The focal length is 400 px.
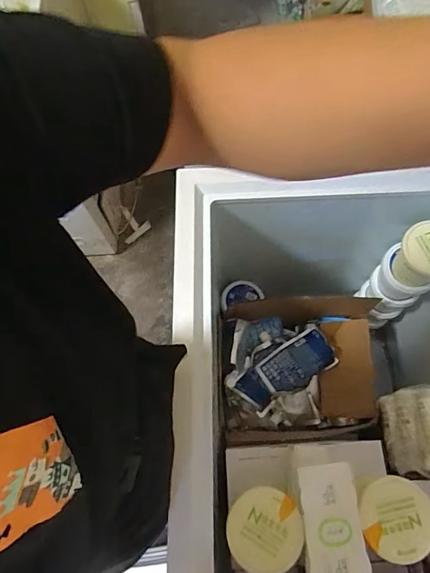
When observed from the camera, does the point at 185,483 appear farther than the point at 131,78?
Yes

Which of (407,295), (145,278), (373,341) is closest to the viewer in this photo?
(407,295)

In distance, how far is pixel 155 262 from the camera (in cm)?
161.5

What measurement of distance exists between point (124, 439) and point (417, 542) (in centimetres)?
49.4

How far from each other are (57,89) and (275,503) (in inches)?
25.00

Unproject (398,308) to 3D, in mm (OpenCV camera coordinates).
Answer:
(504, 60, 1080)

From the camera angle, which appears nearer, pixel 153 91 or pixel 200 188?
pixel 153 91

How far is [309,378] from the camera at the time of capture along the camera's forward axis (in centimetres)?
101.0

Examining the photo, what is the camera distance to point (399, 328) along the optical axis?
50.11 inches

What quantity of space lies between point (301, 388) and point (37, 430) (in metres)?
0.85

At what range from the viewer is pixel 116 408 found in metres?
0.39

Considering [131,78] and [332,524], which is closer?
[131,78]

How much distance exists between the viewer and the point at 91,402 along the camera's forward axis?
35.2 centimetres

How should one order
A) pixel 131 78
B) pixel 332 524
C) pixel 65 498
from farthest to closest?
pixel 332 524, pixel 65 498, pixel 131 78

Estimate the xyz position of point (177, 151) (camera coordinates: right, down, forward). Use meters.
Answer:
(-0.025, -0.089, 0.261)

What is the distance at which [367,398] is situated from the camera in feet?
3.31

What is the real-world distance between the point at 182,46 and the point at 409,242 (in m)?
0.71

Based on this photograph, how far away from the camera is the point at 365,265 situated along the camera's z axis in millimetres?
1106

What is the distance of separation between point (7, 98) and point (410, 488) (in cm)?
72.1

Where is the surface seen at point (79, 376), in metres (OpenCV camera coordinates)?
(-0.112, 0.075, 0.336)

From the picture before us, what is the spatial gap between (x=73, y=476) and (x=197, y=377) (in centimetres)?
39.6

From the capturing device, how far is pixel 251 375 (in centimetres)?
97.9

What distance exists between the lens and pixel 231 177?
2.492 feet
